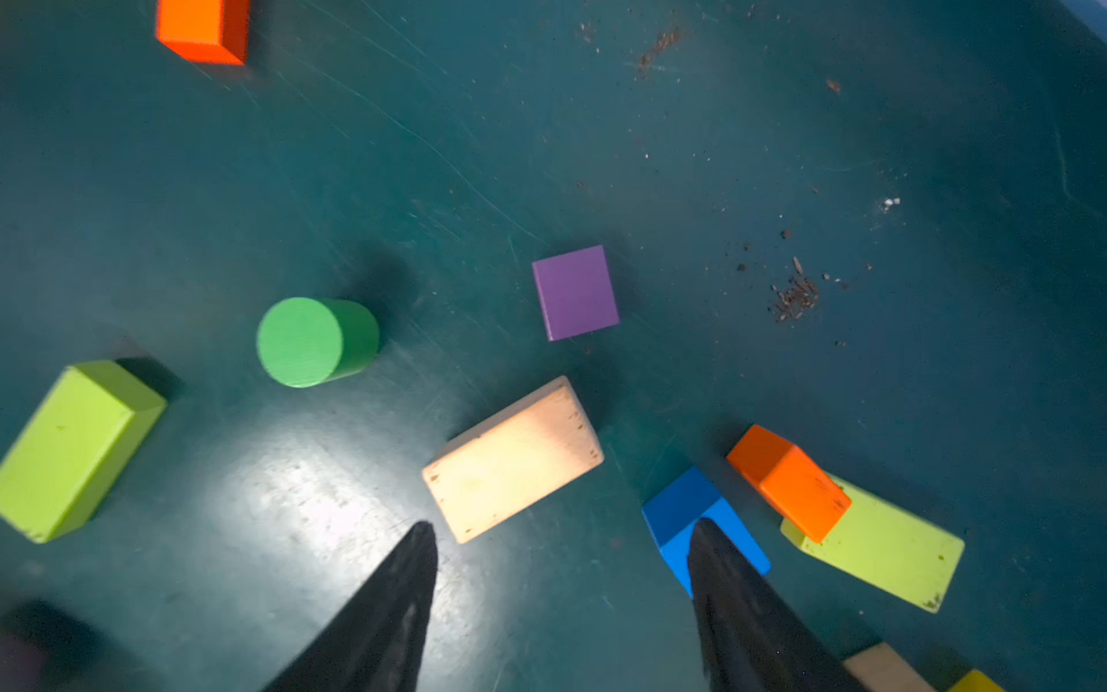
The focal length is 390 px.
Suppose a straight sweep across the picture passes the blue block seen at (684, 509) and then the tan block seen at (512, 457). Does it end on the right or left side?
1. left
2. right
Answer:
1
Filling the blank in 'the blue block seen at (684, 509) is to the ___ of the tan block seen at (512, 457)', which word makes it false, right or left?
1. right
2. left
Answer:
2
